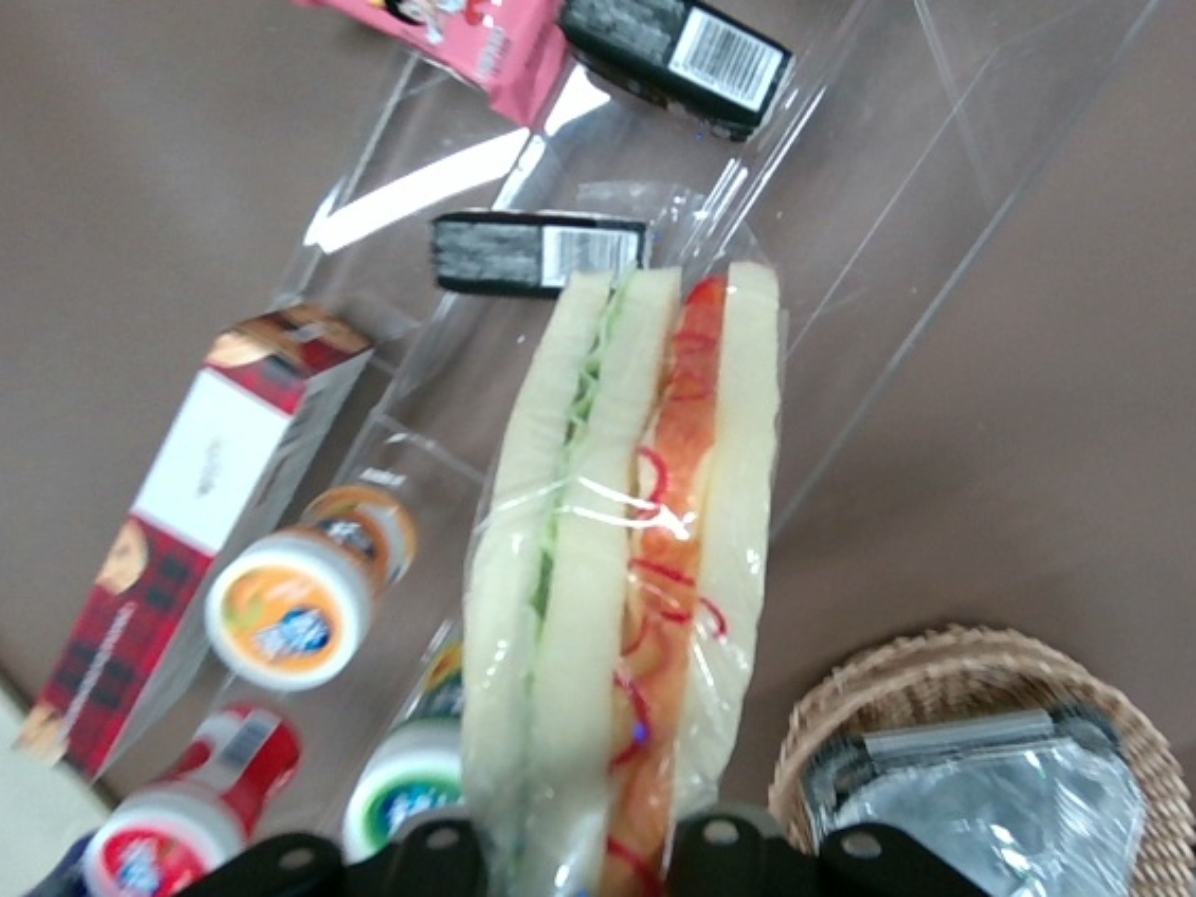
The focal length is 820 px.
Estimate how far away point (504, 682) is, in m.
0.12
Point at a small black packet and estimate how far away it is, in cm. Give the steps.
Position in the image: (487, 250)
Opposite edges: (431, 251), (647, 259)
Span in the image = sqrt((647 - 431)^2 + (259 - 251)^2) = 216 px
Physical span ≈ 7.4 cm
Distance = focal length * physical span / span in the image = 820 * 7.4 / 216 = 28.1 cm
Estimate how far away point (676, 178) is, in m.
0.40
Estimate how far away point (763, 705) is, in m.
0.49
